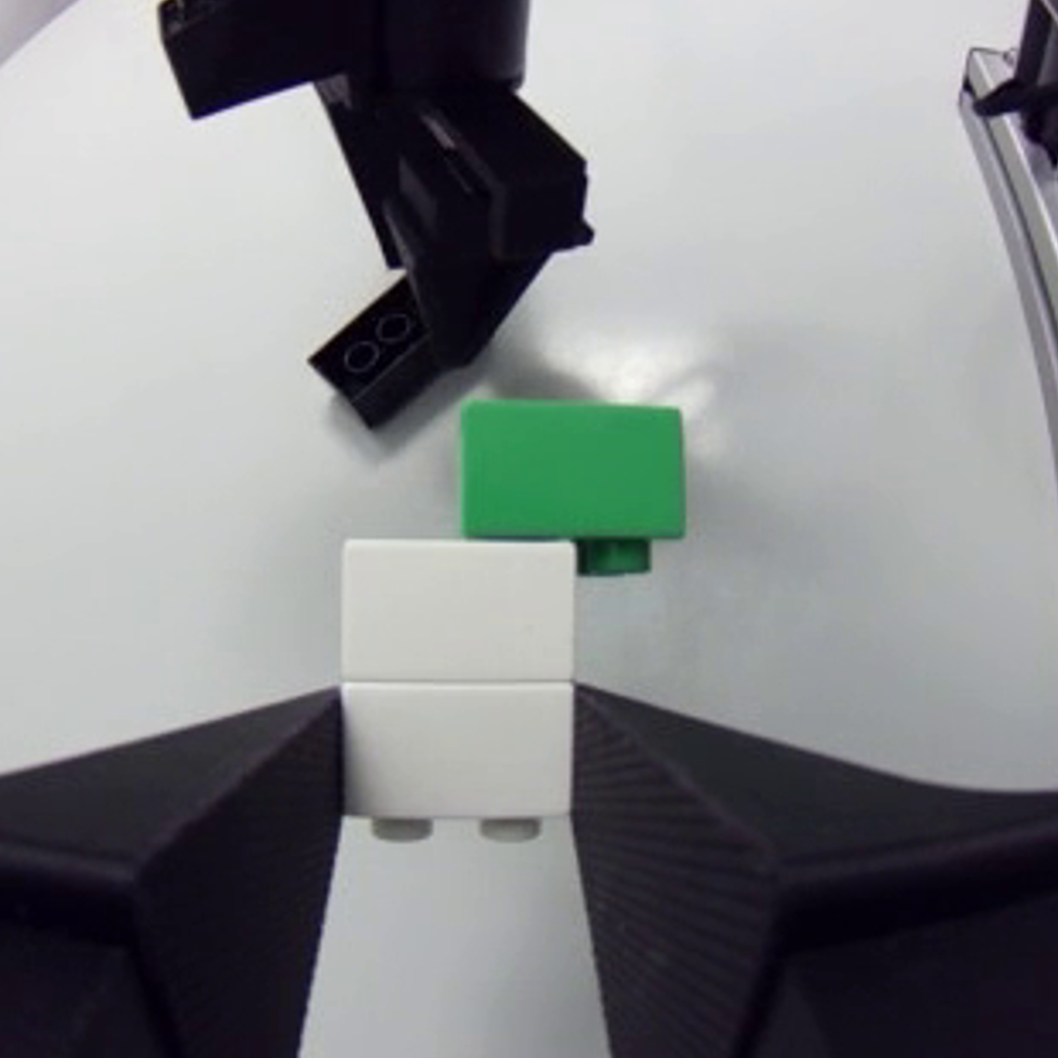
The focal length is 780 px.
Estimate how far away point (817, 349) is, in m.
0.252
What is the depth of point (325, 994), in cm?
20.7
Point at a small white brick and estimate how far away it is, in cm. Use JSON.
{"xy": [455, 745], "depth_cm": 10.3}
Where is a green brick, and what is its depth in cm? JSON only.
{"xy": [568, 465], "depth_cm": 11.0}
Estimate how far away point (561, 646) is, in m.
0.105
